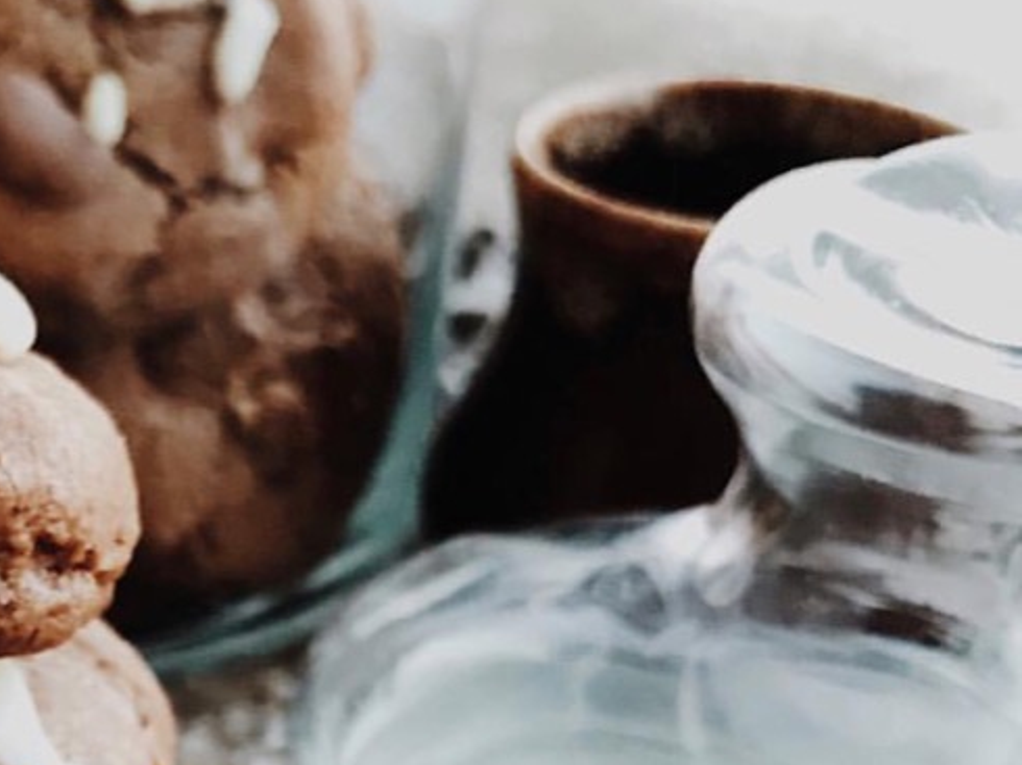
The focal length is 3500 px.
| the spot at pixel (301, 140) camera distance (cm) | 37.2 |
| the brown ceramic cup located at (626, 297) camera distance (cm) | 39.5 |
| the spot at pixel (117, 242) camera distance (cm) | 36.6 |
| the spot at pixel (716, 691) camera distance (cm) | 37.7 |
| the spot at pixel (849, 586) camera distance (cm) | 36.1 |
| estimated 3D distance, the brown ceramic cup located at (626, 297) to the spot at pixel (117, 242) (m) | 0.064 |
